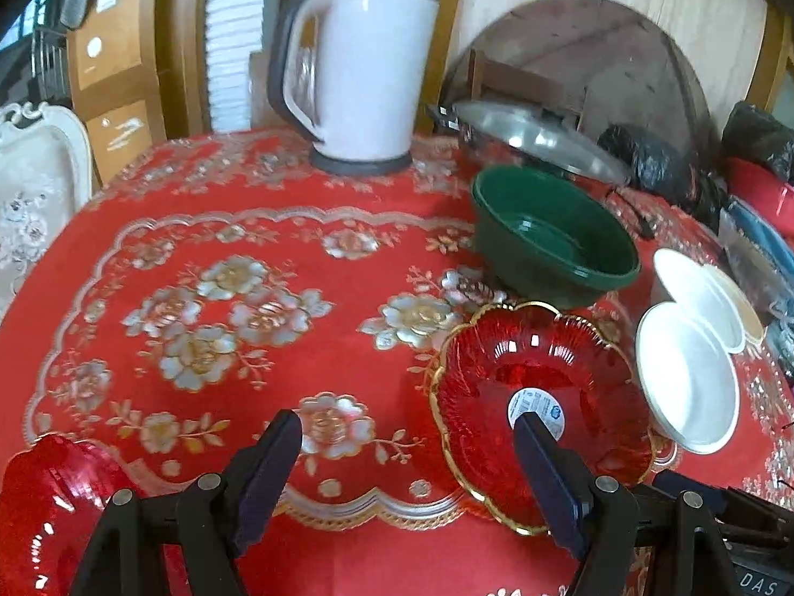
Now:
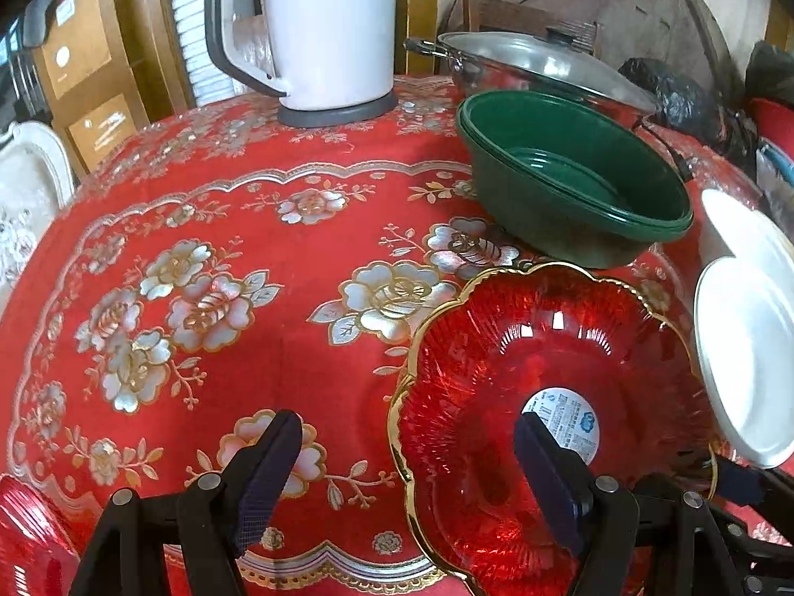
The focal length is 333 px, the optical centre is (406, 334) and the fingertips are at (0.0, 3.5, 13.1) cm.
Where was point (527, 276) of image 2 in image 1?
[514, 311]
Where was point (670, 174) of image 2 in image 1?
[625, 239]
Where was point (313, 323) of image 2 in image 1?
[361, 333]
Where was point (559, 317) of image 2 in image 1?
[536, 339]
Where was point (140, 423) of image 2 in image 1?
[205, 400]
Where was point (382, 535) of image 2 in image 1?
[417, 483]
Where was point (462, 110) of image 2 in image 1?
[475, 183]
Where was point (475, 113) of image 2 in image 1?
[483, 185]
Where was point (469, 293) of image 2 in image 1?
[477, 319]
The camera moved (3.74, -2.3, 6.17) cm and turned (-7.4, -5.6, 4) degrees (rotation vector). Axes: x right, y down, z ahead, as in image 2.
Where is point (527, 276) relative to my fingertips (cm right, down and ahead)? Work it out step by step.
In image 1: (514, 311)
Lens distortion: small
With the camera's turn undone = (514, 311) rotated by (7.4, 5.6, -4) degrees = (550, 256)
Shift in x = 550 - 527 = 23 px
Pixels from centre = 550 - 406 = 144 px
Depth = (focal length × move right - pixels from centre × move ahead) / shift = (333 × 3.74 - 144 × 6.17) / 23 = (1245.42 - 888.48) / 23 = 356.94 / 23 = 15.5 cm
Right of the camera ≈ 6.0 cm
Down from the camera ≈ -2.9 cm
From the fingertips = (right, down, depth) - fingertips = (6.0, -2.9, 15.5) - (0.0, 3.5, 13.1) = (6.0, -6.4, 2.4) cm
Between the fingers? no
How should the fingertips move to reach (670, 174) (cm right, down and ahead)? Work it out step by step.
In image 1: (625, 239)
Lens distortion: too large to triangulate
Depth ≈ 17.2 cm
Right of the camera ≈ 20.2 cm
Down from the camera ≈ -12.3 cm
From the fingertips = (right, down, depth) - fingertips = (20.2, -12.3, 17.2) - (0.0, 3.5, 13.1) = (20.2, -15.8, 4.1) cm
Between the fingers? no
